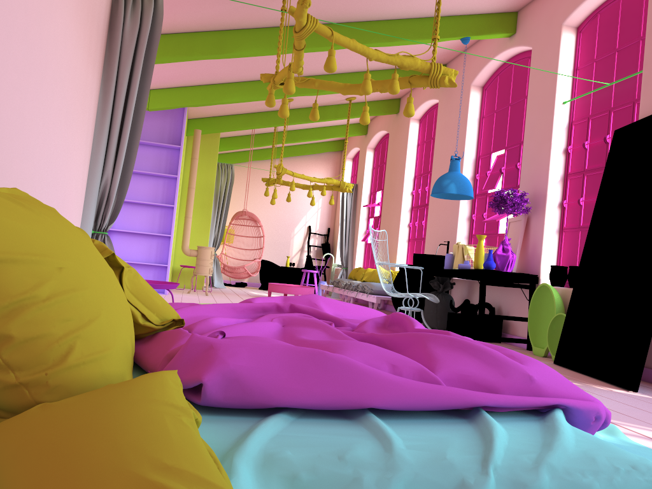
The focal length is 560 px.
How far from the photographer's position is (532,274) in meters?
6.24

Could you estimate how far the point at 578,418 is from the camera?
205 centimetres

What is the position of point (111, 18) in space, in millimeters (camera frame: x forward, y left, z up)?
(4415, 1675, 1816)

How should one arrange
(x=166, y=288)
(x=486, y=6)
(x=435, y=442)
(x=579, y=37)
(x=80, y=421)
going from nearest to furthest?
(x=80, y=421)
(x=435, y=442)
(x=166, y=288)
(x=579, y=37)
(x=486, y=6)

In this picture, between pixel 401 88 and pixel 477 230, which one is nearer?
pixel 401 88

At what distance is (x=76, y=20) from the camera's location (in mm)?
3329

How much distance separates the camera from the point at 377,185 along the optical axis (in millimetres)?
12614

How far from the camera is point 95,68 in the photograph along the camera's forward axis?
405 cm

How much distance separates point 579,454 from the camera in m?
1.56

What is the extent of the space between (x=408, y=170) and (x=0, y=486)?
9850 millimetres

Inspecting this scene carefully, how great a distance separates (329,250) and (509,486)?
13.4 m

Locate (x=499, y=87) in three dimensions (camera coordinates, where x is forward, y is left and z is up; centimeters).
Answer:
(782, -240, 226)

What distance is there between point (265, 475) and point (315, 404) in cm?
32

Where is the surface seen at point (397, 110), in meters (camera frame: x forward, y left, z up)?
(11.05, -1.40, 2.75)

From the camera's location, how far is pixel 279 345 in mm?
1635

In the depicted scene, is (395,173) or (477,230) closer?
(477,230)

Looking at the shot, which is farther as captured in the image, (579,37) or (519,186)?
(519,186)

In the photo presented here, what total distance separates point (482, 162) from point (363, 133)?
532 cm

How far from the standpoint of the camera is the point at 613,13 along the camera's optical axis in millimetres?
5744

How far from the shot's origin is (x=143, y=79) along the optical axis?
4471mm

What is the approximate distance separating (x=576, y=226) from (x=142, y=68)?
450cm

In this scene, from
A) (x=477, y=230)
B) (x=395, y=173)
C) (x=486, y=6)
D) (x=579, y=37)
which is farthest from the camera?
(x=395, y=173)

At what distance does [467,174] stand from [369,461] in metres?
7.25
